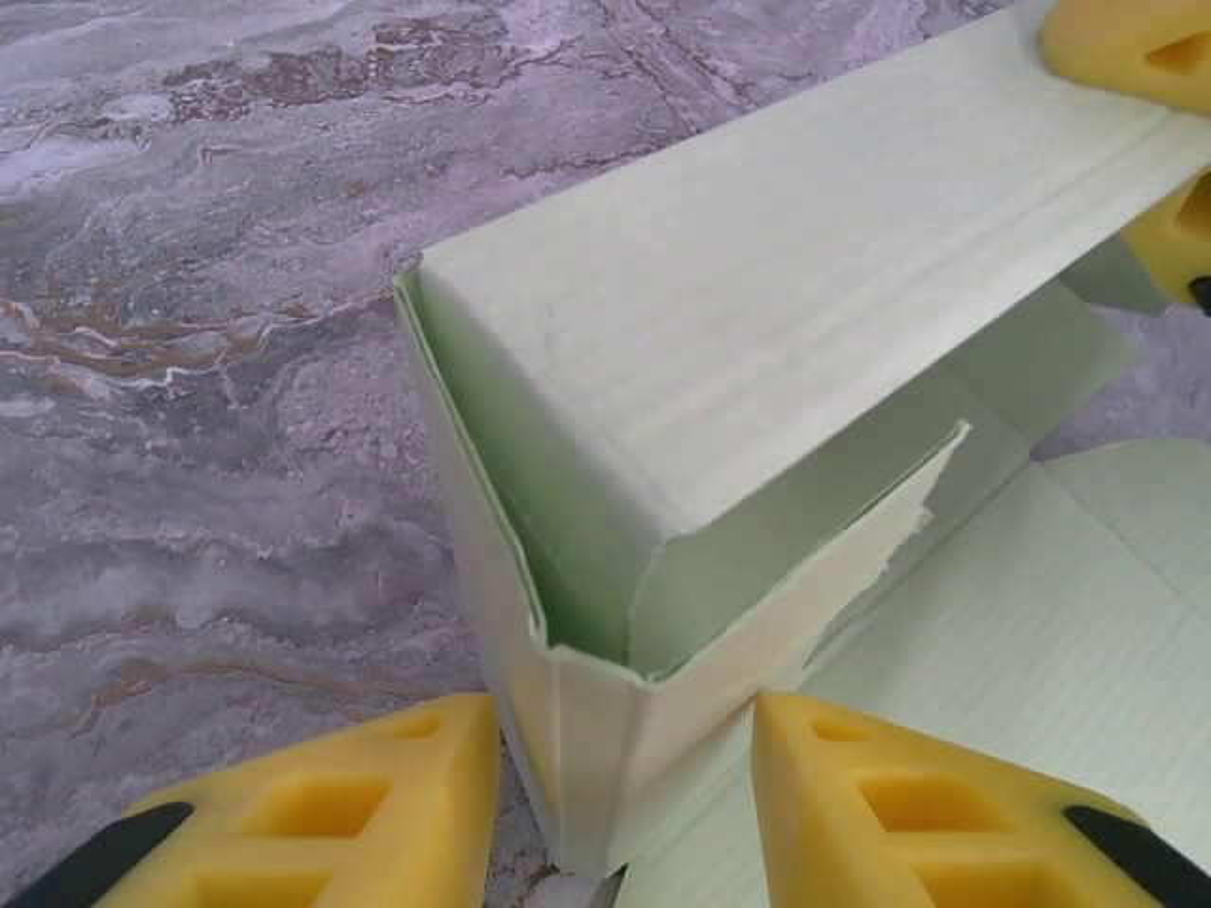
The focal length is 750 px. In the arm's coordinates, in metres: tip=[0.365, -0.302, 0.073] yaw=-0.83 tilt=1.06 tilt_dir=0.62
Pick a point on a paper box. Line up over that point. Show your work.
Paper box: pixel (729, 377)
Where the gripper would land: (564, 809)
Error right in the image ≈ -0.002 m
Error up in the image ≈ 0.015 m
Image right, in the arm's axes = (cos(yaw), sin(yaw)) = (cos(-0.83), sin(-0.83)) = (0.675, -0.738)
Image up, in the arm's axes = (-sin(yaw), cos(yaw)) = (0.738, 0.675)
Move = error right × image right + error up × image up = -0.002 × (0.675, -0.738) + 0.015 × (0.738, 0.675) = (0.010, 0.012) m
Target = tip + move = (0.365, -0.302) + (0.010, 0.012) = (0.375, -0.290) m
Distance to move = √(0.010² + 0.012²) = 0.016 m
Lined up to begin with (within 0.02 m)? 0.016 < 0.02, so yes
